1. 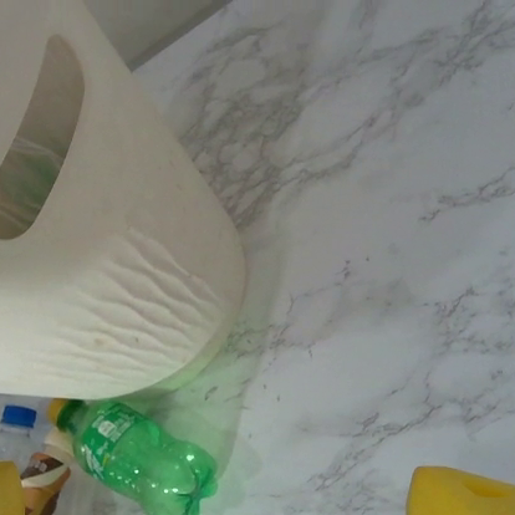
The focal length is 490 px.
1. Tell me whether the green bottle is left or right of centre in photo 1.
left
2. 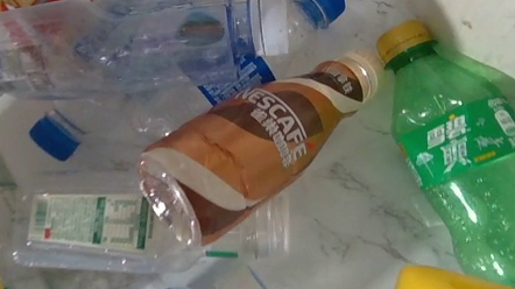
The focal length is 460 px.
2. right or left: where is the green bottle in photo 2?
right
